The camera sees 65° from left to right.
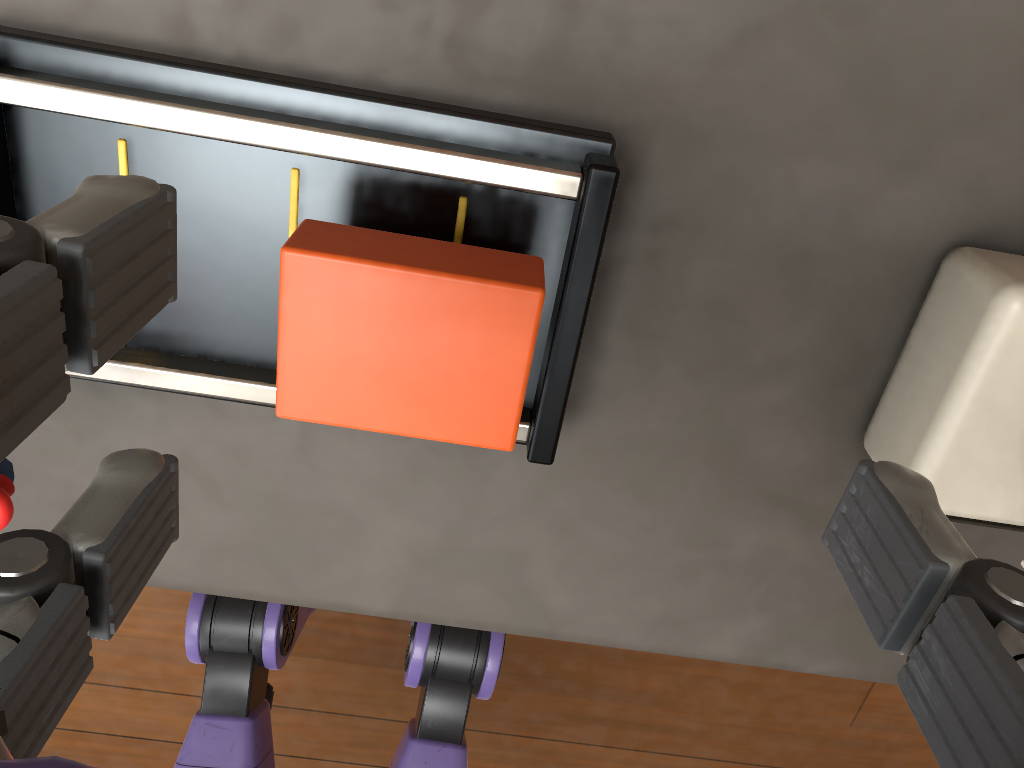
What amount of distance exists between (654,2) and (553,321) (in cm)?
11.3

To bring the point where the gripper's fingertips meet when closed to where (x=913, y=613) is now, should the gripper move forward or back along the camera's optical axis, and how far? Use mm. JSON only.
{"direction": "back", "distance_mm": 21}

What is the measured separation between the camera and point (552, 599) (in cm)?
40.0

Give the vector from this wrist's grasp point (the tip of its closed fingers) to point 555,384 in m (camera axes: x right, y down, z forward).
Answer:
(0.015, -0.011, 0.149)

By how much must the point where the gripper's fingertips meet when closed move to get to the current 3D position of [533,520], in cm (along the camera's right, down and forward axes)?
(0.9, 5.3, 22.2)

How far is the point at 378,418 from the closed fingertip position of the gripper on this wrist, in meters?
0.119

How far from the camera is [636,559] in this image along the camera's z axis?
1.269 feet

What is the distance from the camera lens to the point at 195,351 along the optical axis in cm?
32.0

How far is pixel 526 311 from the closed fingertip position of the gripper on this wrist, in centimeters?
9.7

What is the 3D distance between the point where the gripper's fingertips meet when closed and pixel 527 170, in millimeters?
143

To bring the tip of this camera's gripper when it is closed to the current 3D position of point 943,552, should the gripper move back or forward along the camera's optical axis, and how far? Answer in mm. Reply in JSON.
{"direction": "back", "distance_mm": 24}

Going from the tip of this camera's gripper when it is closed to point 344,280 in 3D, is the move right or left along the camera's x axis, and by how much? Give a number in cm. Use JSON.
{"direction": "left", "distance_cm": 5.2}

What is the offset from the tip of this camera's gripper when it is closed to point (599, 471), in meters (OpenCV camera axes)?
(0.038, 0.029, 0.209)

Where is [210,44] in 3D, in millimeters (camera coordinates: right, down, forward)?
(-104, -117, 279)

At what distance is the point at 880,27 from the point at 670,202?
89mm

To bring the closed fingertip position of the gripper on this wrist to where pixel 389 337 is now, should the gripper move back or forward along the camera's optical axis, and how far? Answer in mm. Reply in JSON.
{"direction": "forward", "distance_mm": 96}

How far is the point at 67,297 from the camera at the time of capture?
10.8 cm

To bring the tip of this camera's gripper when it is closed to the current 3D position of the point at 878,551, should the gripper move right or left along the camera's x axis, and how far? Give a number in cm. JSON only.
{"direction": "right", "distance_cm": 6.3}

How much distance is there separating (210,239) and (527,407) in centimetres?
13.7

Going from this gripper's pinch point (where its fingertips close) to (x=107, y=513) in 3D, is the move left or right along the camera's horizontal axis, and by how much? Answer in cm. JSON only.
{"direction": "left", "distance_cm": 7.1}
